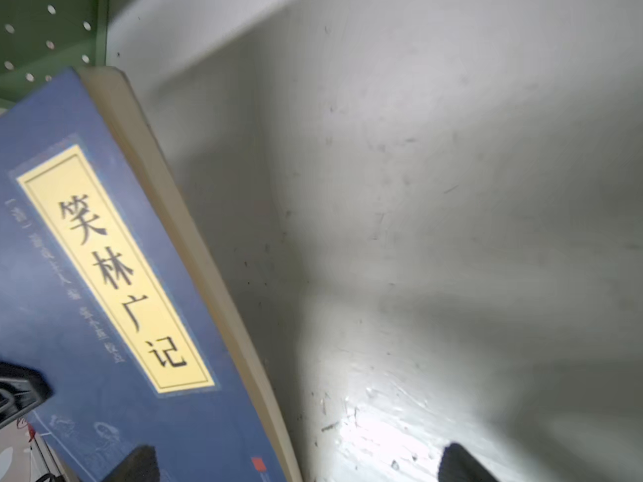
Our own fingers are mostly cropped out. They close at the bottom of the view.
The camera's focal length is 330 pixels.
Q1. Please say distance from gripper finger tip until the blue book at (35, 237).
A1. 116 mm

